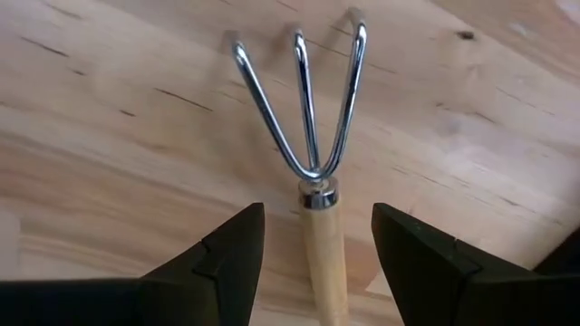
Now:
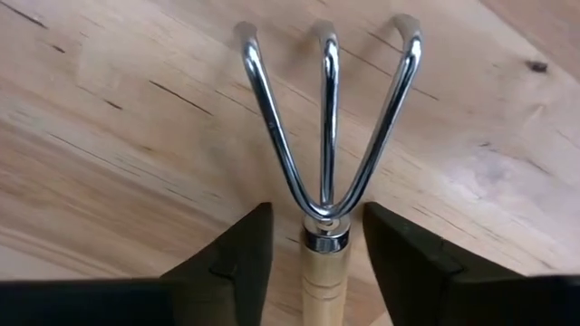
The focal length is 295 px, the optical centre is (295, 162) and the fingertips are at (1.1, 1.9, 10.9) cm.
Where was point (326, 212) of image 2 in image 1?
[316, 174]
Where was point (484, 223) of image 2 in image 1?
[452, 173]
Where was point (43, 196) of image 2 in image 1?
[73, 203]
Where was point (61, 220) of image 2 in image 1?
[89, 223]
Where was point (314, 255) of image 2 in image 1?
[311, 214]
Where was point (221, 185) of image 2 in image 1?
[226, 170]
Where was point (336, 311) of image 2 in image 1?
[336, 265]
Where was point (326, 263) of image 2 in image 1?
[322, 219]
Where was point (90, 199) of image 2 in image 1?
[114, 200]
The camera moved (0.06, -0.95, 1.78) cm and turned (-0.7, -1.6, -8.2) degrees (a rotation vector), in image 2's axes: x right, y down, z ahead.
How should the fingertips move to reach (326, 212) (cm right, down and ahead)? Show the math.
In image 1: (316, 174)
Lens distortion: small
With the camera's turn undone = (316, 174) rotated by (0.7, 1.6, 8.2) degrees = (323, 174)
Shift in y = 174 − 212 = -38 px
Pixels from centre = 174 − 162 = 12 px
Depth = (focal length × move down − pixels from centre × move ahead) / shift = (295 × (-0.95) − 12 × 1.78) / (-38) = (-280.25 − 21.36) / (-38) = -301.61 / (-38) = 7.9 cm
Right of the camera = (x − centre x) × depth / focal length = (326 − 295) × 7.9 / 295 = 0.8 cm
Down from the camera = (y − centre y) × depth / focal length = (212 − 162) × 7.9 / 295 = 1.3 cm
Offset = (right, down, depth) − fingertips = (0.8, 1.3, 7.9) − (1.1, 1.9, 10.9) = (-0.3, -0.6, -3.0) cm
If I closed now, would that point be between the fingertips? maybe
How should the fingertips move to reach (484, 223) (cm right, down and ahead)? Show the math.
In image 1: (452, 173)
Lens distortion: small
With the camera's turn undone = (452, 173) rotated by (0.7, 1.6, 8.2) degrees = (460, 193)
Shift in y = 193 − 223 = -30 px
Pixels from centre = 193 − 162 = 31 px
Depth = (focal length × move down − pixels from centre × move ahead) / shift = (295 × (-0.95) − 31 × 1.78) / (-30) = (-280.25 − 55.18) / (-30) = -335.43 / (-30) = 11.2 cm
Right of the camera = (x − centre x) × depth / focal length = (484 − 295) × 11.2 / 295 = 7.2 cm
Down from the camera = (y − centre y) × depth / focal length = (223 − 162) × 11.2 / 295 = 2.3 cm
Offset = (right, down, depth) − fingertips = (7.2, 2.3, 11.2) − (1.1, 1.9, 10.9) = (6.1, 0.4, 0.3) cm
If I closed now, would that point be between the fingertips? no
